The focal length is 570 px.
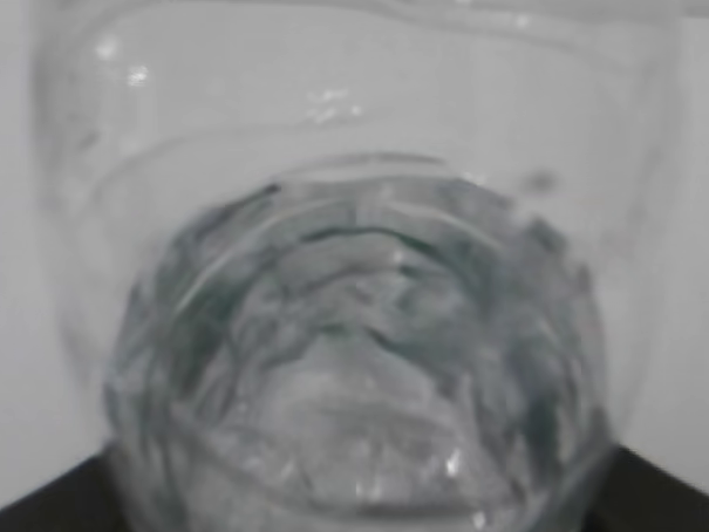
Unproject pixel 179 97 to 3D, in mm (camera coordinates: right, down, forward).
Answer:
(-95, -91, 311)

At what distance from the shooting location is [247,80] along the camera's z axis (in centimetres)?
32.4

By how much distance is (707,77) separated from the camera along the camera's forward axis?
29.7cm

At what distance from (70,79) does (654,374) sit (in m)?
0.333

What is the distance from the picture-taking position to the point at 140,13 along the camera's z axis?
1.253 ft

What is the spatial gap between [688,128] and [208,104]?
0.776 ft

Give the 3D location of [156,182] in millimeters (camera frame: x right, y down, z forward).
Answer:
(-90, -38, 263)

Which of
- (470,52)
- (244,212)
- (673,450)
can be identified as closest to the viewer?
(673,450)

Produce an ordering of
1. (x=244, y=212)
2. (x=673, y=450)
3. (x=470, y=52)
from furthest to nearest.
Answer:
(x=470, y=52)
(x=244, y=212)
(x=673, y=450)

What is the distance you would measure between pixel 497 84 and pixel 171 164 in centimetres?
17.4

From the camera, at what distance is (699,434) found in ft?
0.520

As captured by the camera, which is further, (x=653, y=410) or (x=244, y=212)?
(x=244, y=212)

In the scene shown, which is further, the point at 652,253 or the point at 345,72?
the point at 345,72

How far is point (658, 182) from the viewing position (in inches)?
9.64

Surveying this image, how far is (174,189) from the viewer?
0.259 m

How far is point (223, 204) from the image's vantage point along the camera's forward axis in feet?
0.807

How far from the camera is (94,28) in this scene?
37.1cm

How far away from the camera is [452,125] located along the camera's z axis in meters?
0.285

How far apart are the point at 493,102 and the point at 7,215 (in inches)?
9.32

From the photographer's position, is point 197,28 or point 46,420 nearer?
point 46,420

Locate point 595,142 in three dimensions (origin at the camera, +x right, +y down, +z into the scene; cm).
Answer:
(11.1, -5.7, 26.4)

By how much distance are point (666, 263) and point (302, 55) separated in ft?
0.757

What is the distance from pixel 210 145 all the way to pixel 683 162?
214mm
